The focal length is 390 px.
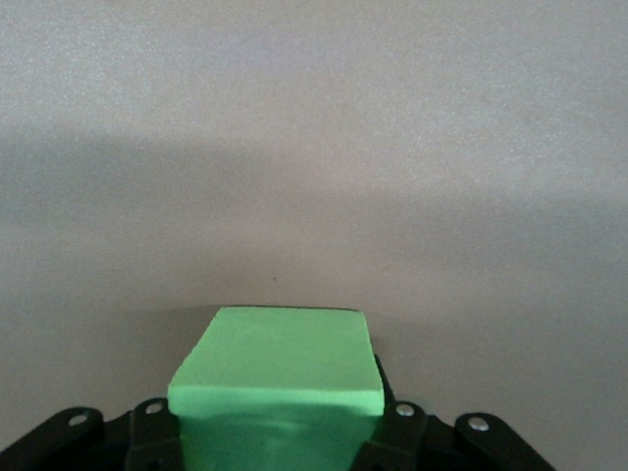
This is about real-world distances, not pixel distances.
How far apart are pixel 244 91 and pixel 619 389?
20.5cm

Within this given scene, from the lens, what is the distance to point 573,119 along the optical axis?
147 millimetres

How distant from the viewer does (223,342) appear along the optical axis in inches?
5.09

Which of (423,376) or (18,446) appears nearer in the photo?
(18,446)

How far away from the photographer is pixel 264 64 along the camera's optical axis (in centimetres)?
14.1

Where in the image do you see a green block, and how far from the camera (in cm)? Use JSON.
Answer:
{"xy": [275, 372], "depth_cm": 11.2}

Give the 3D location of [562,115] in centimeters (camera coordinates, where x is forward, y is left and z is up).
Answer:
(14.7, -9.4, 4.5)

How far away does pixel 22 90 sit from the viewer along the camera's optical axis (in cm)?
14.2

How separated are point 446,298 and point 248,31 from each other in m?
0.129

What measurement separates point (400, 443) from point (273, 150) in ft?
0.346

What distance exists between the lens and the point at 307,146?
14.8cm

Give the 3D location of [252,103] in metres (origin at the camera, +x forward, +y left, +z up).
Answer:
(0.144, 0.023, 0.049)

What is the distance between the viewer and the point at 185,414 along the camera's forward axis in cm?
10.5

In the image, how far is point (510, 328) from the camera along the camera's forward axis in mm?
166

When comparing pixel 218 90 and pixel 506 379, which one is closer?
pixel 218 90

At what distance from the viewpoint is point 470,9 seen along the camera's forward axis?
138 millimetres

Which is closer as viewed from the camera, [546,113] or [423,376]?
[546,113]

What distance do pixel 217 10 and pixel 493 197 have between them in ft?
0.408
